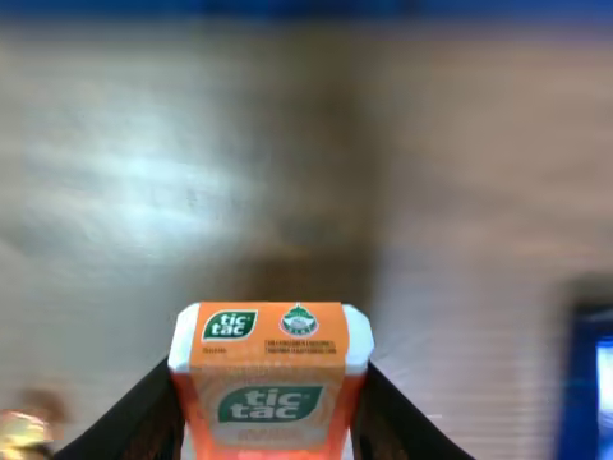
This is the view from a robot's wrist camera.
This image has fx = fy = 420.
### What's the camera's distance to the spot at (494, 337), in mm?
140 millimetres.

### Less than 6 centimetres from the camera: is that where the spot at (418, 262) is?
No.

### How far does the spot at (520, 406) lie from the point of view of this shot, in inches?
5.7 inches.

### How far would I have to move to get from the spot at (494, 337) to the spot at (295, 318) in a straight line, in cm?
8.6 centimetres.

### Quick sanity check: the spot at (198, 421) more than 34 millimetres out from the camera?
Yes.

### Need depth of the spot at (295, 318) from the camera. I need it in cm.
8.2 centimetres.

